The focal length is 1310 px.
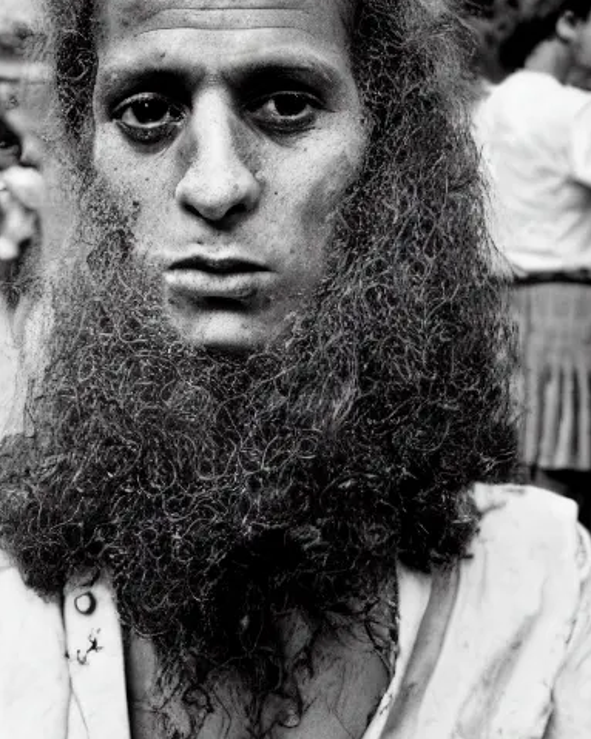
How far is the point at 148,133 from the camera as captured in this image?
1.55 meters

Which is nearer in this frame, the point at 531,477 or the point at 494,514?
the point at 494,514

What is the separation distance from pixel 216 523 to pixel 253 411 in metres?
0.14

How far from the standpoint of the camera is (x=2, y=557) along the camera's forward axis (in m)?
1.57

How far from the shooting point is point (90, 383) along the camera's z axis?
1.59m

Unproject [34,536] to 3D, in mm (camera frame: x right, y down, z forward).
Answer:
(-308, 197, 1549)

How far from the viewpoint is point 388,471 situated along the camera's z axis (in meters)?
1.59

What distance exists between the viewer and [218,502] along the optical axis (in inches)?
60.3

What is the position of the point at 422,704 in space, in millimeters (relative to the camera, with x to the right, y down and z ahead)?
(155, 411, 1609)

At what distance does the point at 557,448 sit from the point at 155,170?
2768 mm

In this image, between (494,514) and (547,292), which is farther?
(547,292)

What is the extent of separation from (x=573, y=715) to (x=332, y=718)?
30 centimetres

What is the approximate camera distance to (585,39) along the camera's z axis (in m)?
4.10

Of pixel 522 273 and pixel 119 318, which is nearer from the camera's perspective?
pixel 119 318

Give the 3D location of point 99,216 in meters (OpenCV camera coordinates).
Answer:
(-0.24, -0.19, 1.63)

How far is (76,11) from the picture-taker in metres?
1.64

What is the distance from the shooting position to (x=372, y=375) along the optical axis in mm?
1613

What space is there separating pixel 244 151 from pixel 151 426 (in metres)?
0.34

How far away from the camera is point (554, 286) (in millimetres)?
4012

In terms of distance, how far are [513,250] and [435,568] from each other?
2368 mm

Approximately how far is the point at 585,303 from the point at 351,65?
2.57 meters
